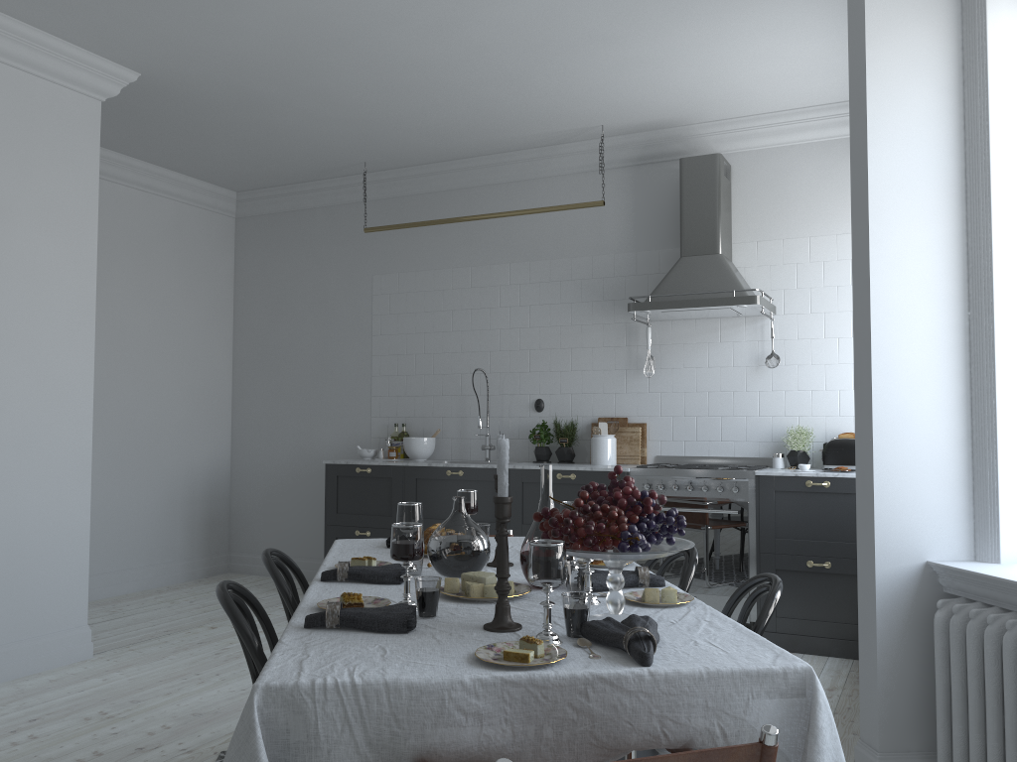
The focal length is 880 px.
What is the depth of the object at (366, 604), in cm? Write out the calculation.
Opposite edges: (317, 604), (393, 602)
Real size ≈ 19.1 cm
Size in the image = √((393 - 317)² + (604 - 602)²) = 76 px
Distance = focal length × real size / size in the image = 880 × 19.1 / 76 = 221.2 cm
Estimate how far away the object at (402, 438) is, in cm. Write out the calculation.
Opposite edges: (403, 422), (403, 458)
Real size ≈ 28.3 cm
Size in the image = 458 - 422 = 36 px
Distance = focal length × real size / size in the image = 880 × 28.3 / 36 = 691.8 cm
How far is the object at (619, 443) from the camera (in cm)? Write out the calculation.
Opposite edges: (590, 445), (642, 445)
Real size ≈ 36.0 cm
Size in the image = 642 - 590 = 52 px
Distance = focal length × real size / size in the image = 880 × 36.0 / 52 = 609.2 cm
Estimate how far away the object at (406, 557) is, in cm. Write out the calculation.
Opposite edges: (406, 522), (406, 603)
Real size ≈ 20.5 cm
Size in the image = 603 - 522 = 81 px
Distance = focal length × real size / size in the image = 880 × 20.5 / 81 = 222.7 cm
